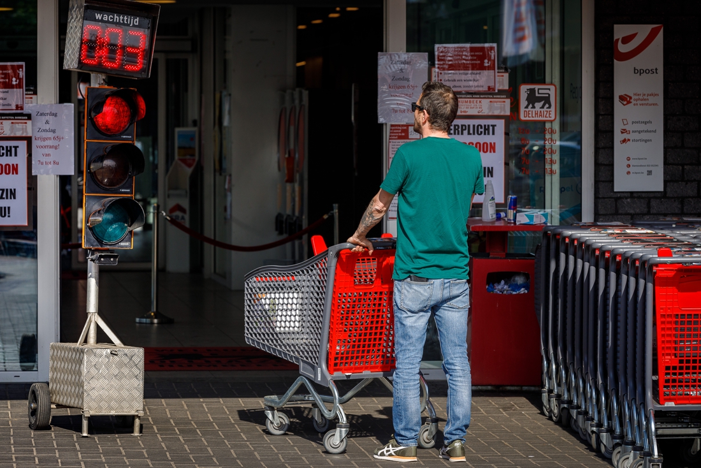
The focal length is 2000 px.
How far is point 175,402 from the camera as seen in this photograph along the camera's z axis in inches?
522

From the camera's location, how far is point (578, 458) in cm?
1079

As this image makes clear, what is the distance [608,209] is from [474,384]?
84.8 inches

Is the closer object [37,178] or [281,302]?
[281,302]

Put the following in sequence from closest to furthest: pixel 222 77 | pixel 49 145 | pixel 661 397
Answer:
1. pixel 661 397
2. pixel 49 145
3. pixel 222 77

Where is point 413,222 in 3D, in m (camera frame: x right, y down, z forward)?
(0.32, -0.06, 10.28)

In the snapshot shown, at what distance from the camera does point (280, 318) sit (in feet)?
37.4

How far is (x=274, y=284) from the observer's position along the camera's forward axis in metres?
11.4

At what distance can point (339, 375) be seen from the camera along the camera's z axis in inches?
420

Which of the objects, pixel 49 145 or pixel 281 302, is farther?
pixel 49 145

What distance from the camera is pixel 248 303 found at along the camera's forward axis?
465 inches

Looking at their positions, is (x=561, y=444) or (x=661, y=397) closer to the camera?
(x=661, y=397)

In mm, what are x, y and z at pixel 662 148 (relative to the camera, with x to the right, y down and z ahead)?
(2357, -643, 15086)

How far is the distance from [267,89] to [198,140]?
4.40 m

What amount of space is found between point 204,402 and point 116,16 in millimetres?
3192

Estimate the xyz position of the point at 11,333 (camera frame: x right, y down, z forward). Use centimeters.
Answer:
(-243, 71, 1432)

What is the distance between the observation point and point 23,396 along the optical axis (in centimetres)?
1348

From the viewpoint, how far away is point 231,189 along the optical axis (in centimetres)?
2616

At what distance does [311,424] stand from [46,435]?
1692mm

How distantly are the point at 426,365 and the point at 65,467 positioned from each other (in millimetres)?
5231

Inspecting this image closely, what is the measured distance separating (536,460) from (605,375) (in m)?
0.59

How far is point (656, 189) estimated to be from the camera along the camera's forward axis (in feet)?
49.7

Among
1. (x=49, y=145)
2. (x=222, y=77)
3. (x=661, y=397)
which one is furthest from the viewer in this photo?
(x=222, y=77)
